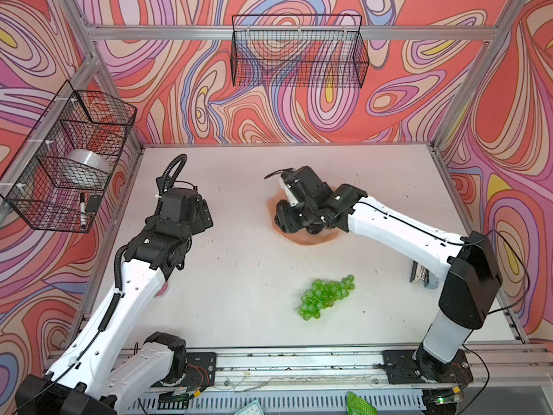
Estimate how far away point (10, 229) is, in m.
0.674
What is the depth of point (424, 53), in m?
1.004
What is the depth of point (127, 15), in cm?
90.0
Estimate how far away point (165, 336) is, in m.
0.683
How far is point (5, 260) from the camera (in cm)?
65.7
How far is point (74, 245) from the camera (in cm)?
88.3
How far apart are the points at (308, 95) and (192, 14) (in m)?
0.456
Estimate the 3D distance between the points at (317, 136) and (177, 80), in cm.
56.2
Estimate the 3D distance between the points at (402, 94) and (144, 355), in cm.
108.7
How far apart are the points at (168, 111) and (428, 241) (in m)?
0.978
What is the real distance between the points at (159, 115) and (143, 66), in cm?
19.9
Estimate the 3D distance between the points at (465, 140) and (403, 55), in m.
0.382
